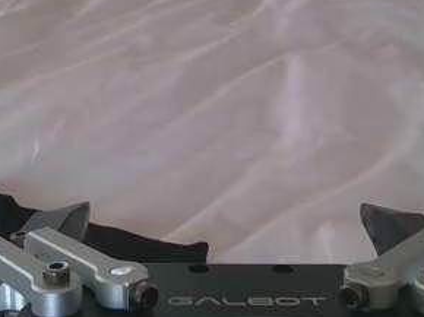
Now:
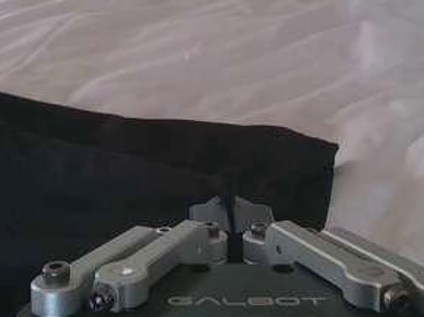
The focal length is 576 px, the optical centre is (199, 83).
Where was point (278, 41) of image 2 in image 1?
[174, 102]
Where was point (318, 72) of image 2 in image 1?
[221, 159]
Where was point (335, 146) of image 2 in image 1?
out of view
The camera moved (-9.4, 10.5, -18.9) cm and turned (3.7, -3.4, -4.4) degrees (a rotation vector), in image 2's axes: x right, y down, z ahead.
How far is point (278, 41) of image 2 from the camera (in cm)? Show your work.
In image 1: (174, 102)
Lens distortion: small
Corrected for the turn = (174, 102) rotated by (-3.7, 3.4, 4.4) degrees = (205, 139)
Shift in y = 139 - 41 = 98 px
Pixels from centre = 139 - 83 = 56 px
Depth = (focal length * move down - pixels from centre * move ahead) / shift = (576 * 10.5 - 56 * (-18.9)) / 98 = (6048 - (-1058.4)) / 98 = 7106.4 / 98 = 72.5 cm
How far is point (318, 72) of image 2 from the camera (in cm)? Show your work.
In image 1: (221, 159)
Lens distortion: small
Corrected for the turn = (221, 159) rotated by (-3.7, 3.4, 4.4) degrees = (248, 200)
Shift in y = 200 - 72 = 128 px
Pixels from centre = 200 - 83 = 117 px
Depth = (focal length * move down - pixels from centre * move ahead) / shift = (576 * 10.5 - 117 * (-18.9)) / 128 = (6048 - (-2211.3)) / 128 = 8259.3 / 128 = 64.5 cm
